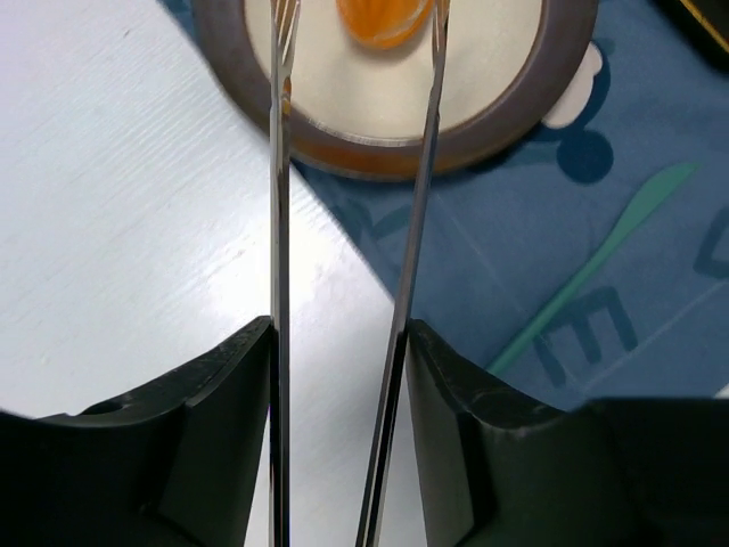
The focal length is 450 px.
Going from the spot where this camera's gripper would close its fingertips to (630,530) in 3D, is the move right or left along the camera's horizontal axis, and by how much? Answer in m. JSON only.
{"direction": "right", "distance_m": 0.025}

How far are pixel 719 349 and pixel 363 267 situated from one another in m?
0.21

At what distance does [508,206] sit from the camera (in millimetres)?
264

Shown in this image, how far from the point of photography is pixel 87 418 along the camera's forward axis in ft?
0.21

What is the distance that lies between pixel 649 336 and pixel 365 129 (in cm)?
20.7

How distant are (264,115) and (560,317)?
0.21 m

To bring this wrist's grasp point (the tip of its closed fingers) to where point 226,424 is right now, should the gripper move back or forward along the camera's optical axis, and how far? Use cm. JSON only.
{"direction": "back", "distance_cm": 5.5}

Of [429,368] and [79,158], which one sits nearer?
[429,368]

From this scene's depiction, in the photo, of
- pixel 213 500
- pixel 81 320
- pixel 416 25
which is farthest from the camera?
pixel 81 320

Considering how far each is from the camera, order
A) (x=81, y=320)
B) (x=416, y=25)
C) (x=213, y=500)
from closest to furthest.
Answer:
(x=213, y=500), (x=416, y=25), (x=81, y=320)

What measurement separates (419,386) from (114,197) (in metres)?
0.24

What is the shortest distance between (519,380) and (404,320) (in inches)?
3.00

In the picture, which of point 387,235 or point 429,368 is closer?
point 429,368

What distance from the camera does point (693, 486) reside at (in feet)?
0.10

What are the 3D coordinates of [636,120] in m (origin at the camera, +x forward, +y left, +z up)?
(0.263, -0.166, 0.094)

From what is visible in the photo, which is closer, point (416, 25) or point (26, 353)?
point (416, 25)

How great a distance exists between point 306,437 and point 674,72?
1.008 ft

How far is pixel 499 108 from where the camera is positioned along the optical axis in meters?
0.25

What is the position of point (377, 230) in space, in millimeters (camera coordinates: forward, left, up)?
(266, -13, 28)

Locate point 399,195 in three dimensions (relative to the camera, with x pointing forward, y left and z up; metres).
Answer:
(0.265, -0.026, 0.049)

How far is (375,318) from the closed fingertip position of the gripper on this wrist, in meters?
0.12

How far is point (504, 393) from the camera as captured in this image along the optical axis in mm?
84

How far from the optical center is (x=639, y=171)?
0.26 metres

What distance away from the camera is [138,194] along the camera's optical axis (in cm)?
27.4

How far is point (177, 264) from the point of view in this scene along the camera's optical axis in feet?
0.89

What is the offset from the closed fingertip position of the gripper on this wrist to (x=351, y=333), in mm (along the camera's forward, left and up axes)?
(118, -3, -16)

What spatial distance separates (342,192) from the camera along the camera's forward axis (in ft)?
0.88
